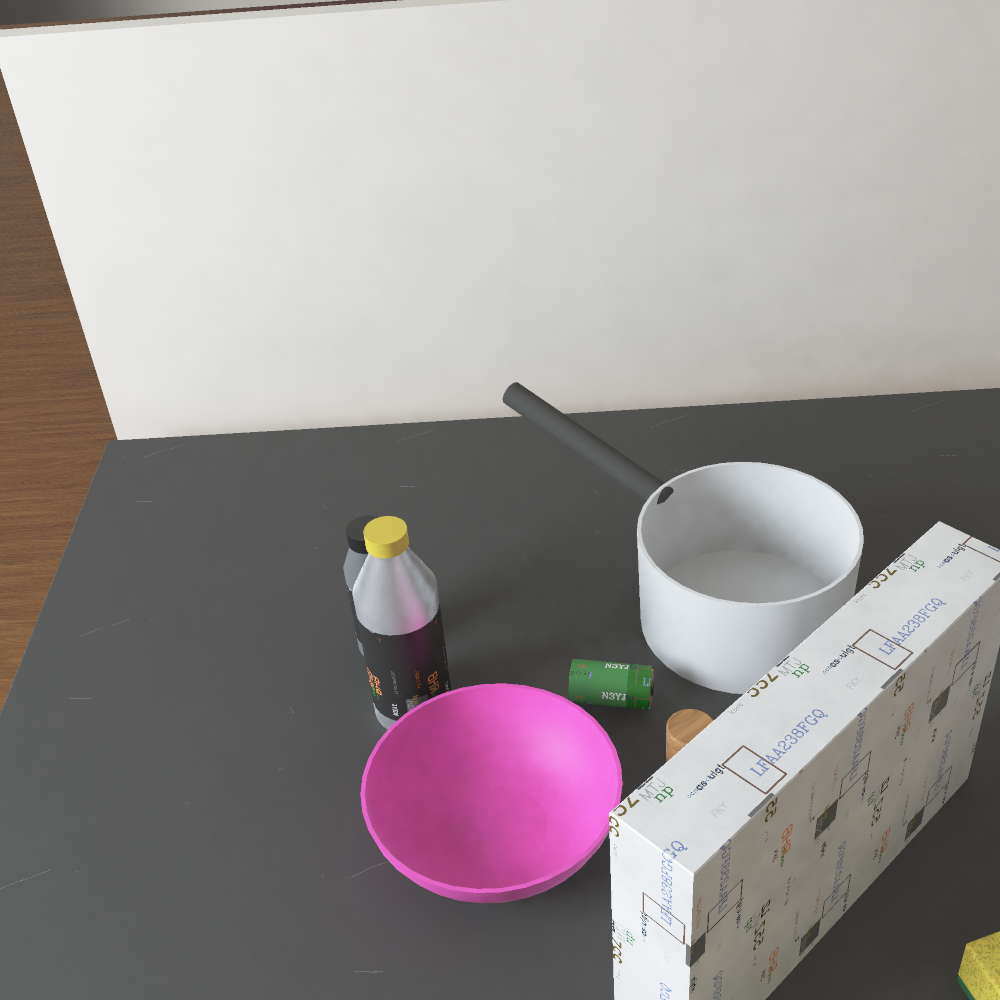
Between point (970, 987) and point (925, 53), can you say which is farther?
point (925, 53)

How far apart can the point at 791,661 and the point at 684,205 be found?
602 millimetres

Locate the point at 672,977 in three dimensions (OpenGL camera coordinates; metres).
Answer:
(0.093, -0.256, -0.697)

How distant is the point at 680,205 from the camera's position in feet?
3.965

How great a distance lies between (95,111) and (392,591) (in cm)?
55.7

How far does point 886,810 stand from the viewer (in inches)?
31.72

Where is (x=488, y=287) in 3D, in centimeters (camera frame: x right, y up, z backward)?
(-1.1, 20.7, -126.2)

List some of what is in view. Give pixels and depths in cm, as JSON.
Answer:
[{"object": "bowl", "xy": [491, 792], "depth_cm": 92.7}, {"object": "battery", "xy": [611, 684], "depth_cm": 96.7}]

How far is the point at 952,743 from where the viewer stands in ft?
2.779

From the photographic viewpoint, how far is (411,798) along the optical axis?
914 mm

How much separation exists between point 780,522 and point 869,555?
8.7cm

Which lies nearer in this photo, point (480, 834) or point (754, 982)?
point (754, 982)

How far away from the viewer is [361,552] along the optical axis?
3.211ft

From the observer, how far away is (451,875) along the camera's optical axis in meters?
0.872

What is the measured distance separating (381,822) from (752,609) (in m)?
0.300

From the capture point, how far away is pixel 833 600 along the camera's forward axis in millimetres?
948

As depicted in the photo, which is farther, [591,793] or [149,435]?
[149,435]

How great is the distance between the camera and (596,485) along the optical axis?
1.200 m
